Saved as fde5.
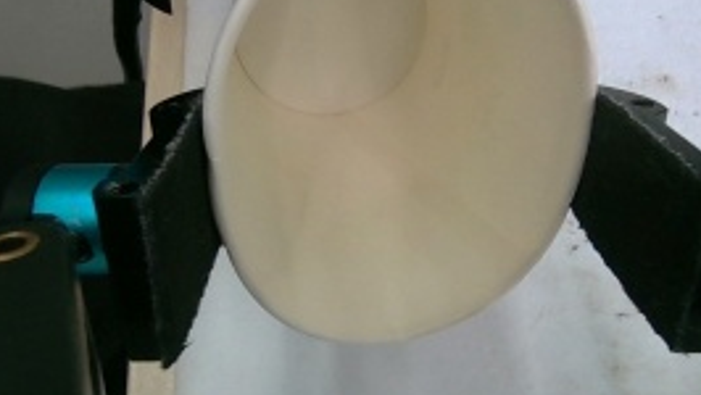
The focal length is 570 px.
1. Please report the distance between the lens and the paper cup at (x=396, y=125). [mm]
Its depth is about 138mm.
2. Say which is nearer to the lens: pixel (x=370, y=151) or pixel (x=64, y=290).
Pixel (x=64, y=290) is closer to the camera.
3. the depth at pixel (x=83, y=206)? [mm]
Estimated at 78mm.
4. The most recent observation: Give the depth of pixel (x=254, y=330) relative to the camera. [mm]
I'd estimate 192mm.
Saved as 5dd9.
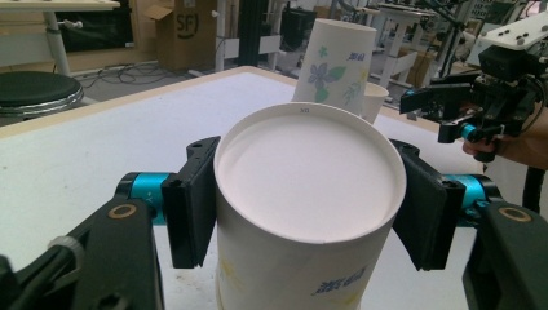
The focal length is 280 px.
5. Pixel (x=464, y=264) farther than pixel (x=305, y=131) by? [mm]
I'd say 153mm.
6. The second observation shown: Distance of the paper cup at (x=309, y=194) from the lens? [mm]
83mm.
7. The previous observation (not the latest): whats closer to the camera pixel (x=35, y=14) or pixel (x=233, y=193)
Pixel (x=233, y=193) is nearer the lens.
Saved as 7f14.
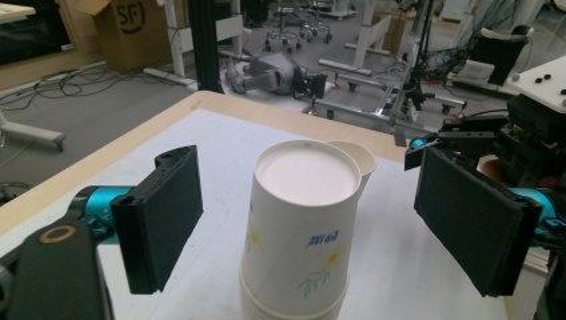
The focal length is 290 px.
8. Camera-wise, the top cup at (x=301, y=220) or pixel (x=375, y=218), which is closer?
The top cup at (x=301, y=220), by the look of it.
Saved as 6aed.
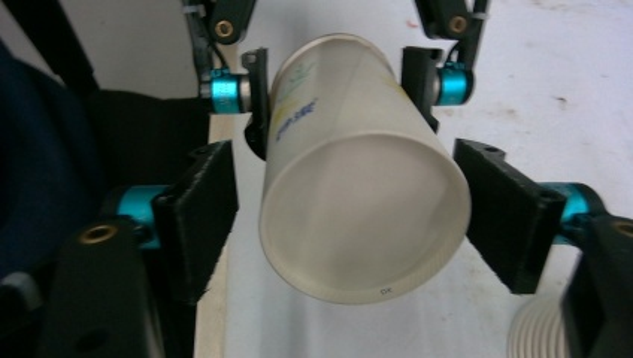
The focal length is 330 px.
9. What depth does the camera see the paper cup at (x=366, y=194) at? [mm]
75mm, roughly.
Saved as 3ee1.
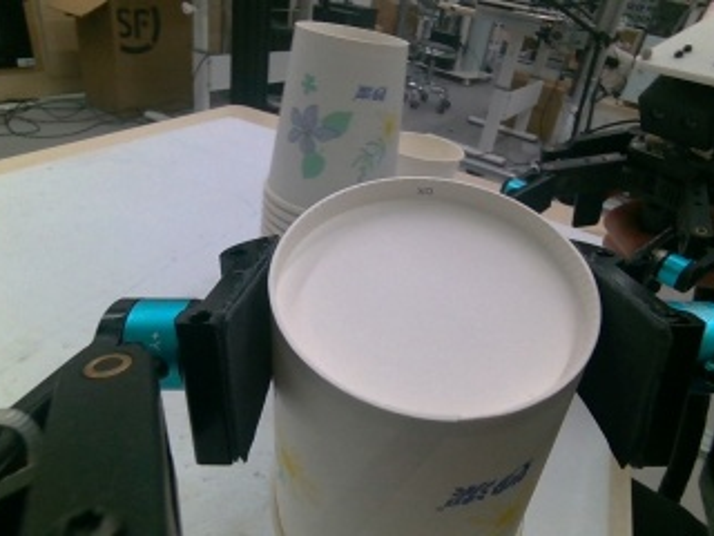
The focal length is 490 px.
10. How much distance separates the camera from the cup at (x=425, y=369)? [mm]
It's 78mm away.
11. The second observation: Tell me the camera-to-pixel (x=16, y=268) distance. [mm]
I'd say 199mm.
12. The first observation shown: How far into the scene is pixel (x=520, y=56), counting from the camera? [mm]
102mm or so.
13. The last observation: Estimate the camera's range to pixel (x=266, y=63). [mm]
Maybe 1458mm.
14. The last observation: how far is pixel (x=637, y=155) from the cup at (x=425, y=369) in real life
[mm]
It's about 262mm.
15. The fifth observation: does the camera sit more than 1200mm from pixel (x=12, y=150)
Yes.
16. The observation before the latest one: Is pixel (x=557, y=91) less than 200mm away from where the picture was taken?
No.
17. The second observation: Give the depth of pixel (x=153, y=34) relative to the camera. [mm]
Estimated at 2600mm.
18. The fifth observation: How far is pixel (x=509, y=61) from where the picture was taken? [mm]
2496mm from the camera.
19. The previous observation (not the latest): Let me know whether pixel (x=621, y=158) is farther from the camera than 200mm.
Yes.
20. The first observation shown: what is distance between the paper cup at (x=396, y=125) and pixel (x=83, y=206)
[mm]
Roughly 79mm.
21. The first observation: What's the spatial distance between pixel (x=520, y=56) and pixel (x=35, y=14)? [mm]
I'd say 1146mm.
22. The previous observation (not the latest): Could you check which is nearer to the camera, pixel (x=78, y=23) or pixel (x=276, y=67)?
Pixel (x=276, y=67) is closest.
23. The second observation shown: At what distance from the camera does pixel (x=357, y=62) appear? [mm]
Around 231mm.
